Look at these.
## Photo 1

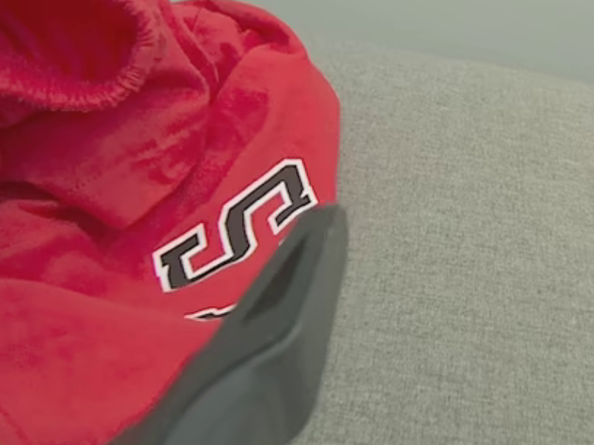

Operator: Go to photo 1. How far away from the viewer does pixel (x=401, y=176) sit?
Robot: roughly 322 mm
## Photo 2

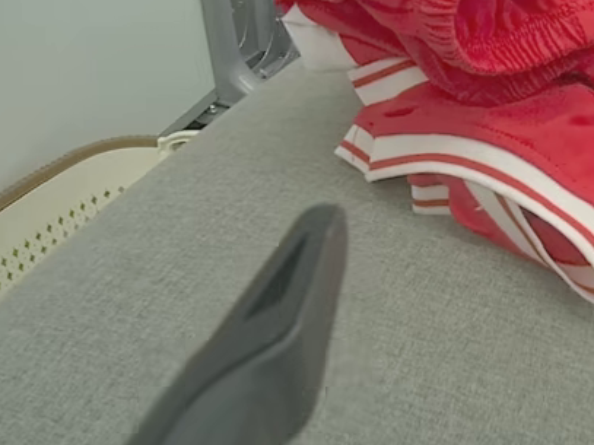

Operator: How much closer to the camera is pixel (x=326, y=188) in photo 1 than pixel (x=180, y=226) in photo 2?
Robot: 44 mm
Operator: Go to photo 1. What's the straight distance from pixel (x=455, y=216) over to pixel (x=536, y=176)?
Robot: roughly 56 mm
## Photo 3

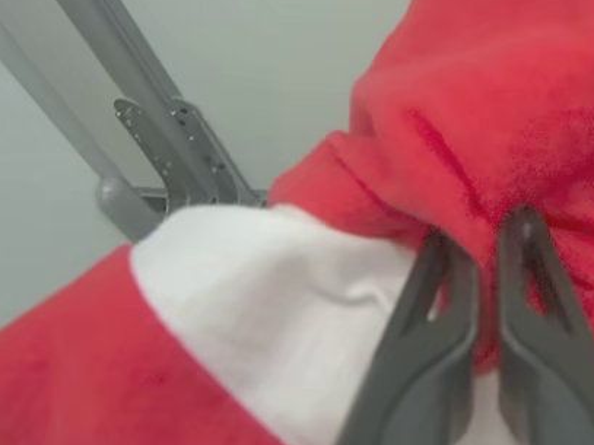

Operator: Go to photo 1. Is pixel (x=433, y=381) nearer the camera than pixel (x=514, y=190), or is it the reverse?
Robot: pixel (x=433, y=381)
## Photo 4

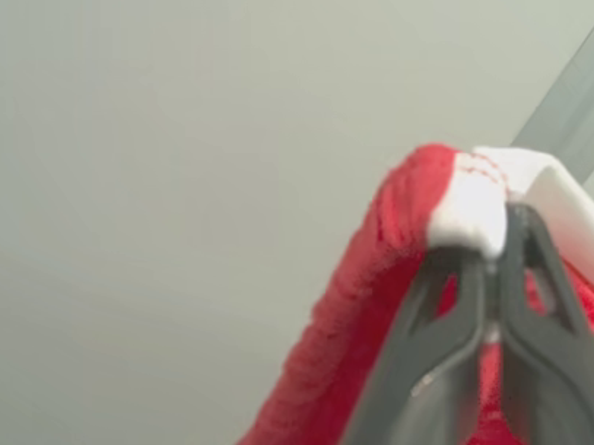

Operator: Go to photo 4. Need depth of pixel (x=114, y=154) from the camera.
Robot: roughly 439 mm
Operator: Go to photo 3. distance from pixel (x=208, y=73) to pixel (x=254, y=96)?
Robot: roughly 56 mm
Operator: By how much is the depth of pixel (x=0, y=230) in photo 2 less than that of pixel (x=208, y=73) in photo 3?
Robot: 140 mm
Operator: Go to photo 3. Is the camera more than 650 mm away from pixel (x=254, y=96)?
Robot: yes
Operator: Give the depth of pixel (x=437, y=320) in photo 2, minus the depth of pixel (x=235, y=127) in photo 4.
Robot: -188 mm
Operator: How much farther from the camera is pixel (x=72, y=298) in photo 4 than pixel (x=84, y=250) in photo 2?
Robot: 136 mm
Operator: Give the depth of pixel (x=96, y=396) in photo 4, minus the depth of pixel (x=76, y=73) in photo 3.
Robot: -292 mm
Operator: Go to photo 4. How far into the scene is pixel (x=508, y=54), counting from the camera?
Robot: roughly 470 mm
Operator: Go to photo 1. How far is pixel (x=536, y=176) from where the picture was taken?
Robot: roughly 325 mm
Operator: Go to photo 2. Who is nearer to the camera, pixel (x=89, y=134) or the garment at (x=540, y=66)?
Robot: the garment at (x=540, y=66)
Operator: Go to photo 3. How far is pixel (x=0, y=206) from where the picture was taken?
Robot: roughly 692 mm
